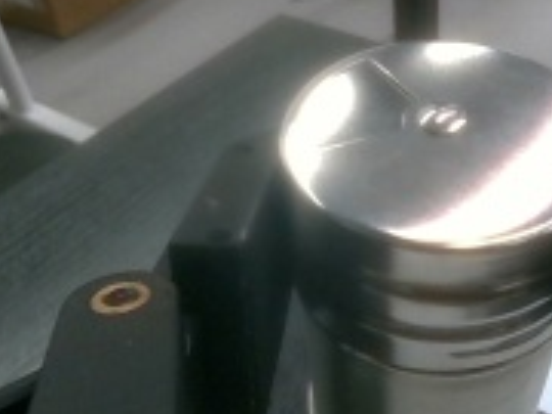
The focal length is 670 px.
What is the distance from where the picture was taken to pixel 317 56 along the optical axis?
31.7cm

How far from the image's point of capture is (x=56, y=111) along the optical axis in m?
1.944

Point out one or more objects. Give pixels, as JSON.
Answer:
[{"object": "shiny steel can", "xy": [437, 253]}]

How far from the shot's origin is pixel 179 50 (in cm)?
211.5

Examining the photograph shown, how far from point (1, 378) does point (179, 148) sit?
0.109 meters

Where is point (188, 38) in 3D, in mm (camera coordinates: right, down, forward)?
(-275, -543, 2162)

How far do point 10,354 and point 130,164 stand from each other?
0.088m

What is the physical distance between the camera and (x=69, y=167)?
278 millimetres

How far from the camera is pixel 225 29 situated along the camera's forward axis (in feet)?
7.162

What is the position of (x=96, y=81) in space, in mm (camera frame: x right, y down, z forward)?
(-523, -375, 2038)

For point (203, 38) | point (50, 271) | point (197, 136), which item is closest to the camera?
point (50, 271)

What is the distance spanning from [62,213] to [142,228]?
34 mm

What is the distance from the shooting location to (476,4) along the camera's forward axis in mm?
2098

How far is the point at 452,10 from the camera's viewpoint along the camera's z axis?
6.876 feet

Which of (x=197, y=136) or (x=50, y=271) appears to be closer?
(x=50, y=271)

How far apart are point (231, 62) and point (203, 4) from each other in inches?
82.74

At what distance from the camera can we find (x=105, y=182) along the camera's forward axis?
26.7cm
